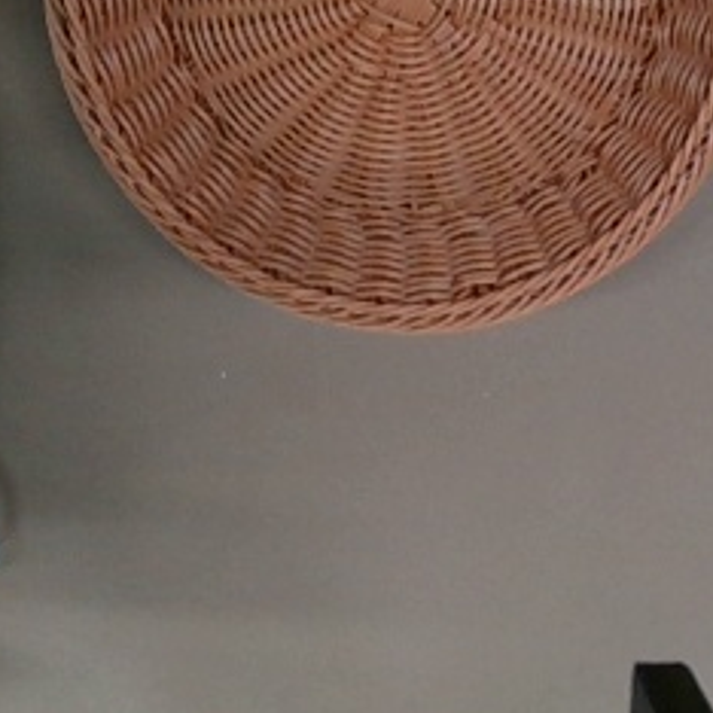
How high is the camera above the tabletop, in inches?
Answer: 21.3
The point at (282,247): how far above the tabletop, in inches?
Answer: 1.5
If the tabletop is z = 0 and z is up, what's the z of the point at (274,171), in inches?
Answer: 0.7
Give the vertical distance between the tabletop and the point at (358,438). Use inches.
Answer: 0.0
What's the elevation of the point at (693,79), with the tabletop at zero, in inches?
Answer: 1.8
